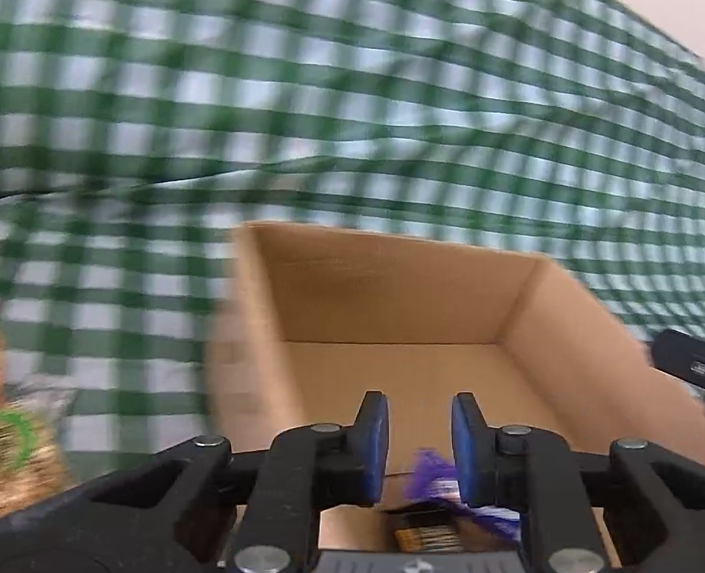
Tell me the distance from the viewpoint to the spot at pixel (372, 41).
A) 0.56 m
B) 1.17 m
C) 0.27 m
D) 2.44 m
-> A
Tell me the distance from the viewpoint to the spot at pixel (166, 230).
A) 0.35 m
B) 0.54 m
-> B
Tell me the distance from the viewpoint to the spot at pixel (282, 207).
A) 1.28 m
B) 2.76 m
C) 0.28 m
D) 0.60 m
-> D
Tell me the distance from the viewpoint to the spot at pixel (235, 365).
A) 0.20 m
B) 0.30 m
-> B
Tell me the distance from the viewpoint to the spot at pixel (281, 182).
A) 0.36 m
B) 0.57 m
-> B
